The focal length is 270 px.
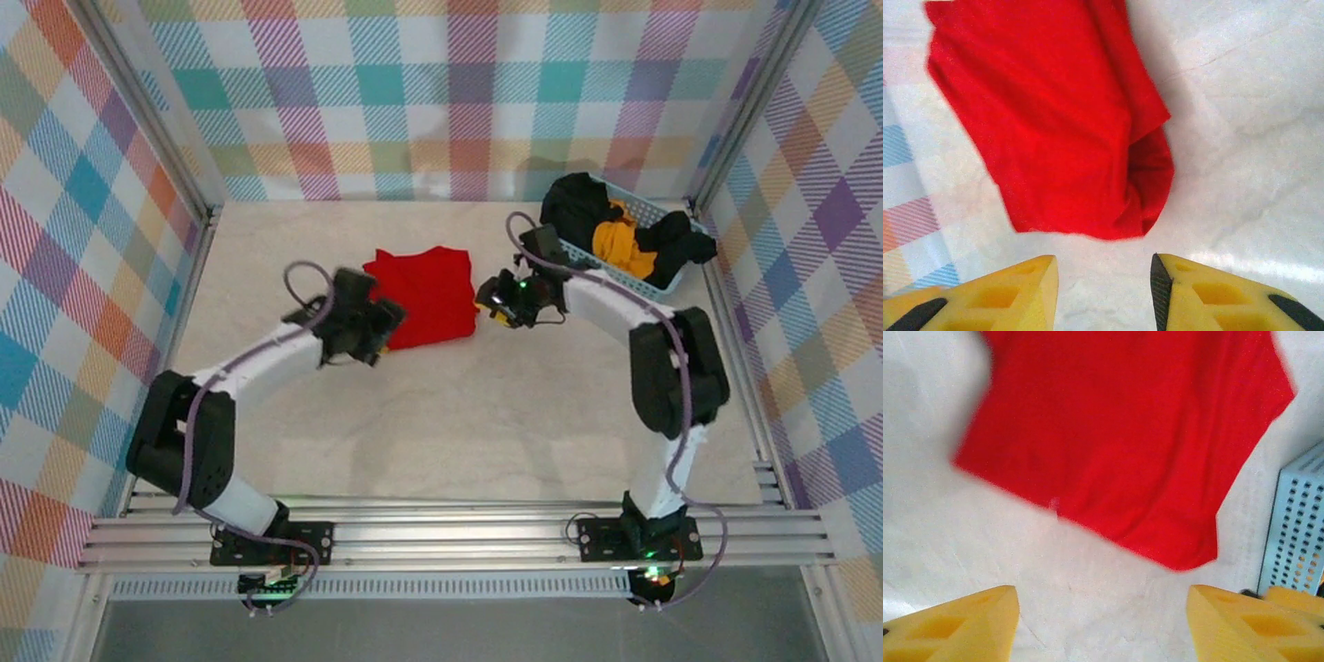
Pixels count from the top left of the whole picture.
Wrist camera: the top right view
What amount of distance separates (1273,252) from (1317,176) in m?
0.04

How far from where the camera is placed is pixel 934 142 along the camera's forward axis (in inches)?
17.46

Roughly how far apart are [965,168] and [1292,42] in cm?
39.3

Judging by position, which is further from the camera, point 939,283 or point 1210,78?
point 939,283

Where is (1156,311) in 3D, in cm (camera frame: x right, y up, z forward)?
(1.8, -4.7, 8.7)

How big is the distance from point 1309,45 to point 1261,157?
0.161 feet

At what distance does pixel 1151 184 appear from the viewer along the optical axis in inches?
6.06

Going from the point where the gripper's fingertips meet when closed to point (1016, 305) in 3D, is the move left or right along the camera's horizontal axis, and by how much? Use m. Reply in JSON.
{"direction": "left", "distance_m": 0.020}

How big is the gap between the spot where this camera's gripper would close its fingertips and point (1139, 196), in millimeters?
61

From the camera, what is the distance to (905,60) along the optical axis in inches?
16.76

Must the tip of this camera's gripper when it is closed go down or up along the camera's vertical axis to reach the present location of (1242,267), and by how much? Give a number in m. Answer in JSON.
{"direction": "down", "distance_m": 0.022}

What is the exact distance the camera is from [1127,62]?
14.6cm

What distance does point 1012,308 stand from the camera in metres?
0.06

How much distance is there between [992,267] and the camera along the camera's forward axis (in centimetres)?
43.5

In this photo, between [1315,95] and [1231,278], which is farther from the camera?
[1315,95]

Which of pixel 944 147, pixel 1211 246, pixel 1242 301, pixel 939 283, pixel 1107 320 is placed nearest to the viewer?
pixel 1242 301

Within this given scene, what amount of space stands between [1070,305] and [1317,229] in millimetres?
253

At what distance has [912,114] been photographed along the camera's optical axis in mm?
482

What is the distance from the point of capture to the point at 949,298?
0.206ft

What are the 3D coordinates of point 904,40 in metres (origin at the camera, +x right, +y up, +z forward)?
(-0.294, 0.189, 0.402)

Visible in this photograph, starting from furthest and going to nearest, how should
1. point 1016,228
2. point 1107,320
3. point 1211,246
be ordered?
1. point 1016,228
2. point 1107,320
3. point 1211,246

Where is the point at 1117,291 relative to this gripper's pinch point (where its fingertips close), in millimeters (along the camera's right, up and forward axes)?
(14, -73, 141)

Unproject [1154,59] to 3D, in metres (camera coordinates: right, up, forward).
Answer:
(0.030, 0.060, 0.150)

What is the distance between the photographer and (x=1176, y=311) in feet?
0.22

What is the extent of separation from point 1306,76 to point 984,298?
0.14 metres

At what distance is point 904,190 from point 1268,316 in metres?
0.73

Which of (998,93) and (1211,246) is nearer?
(1211,246)
